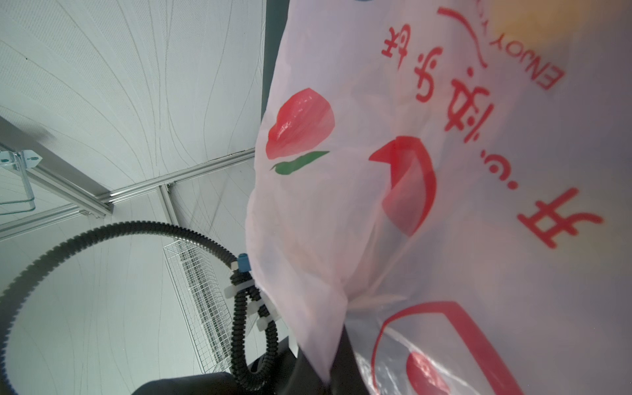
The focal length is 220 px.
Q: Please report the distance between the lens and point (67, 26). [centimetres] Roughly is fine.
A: Roughly 37 centimetres.
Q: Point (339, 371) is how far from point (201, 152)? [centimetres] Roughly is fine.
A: Roughly 90 centimetres.
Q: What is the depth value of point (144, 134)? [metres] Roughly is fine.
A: Roughly 0.63 metres.
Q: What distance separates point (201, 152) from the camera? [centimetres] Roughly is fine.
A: Roughly 82 centimetres.
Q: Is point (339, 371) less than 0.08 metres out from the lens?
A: Yep.
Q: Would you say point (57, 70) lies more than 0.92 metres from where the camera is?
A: Nope.
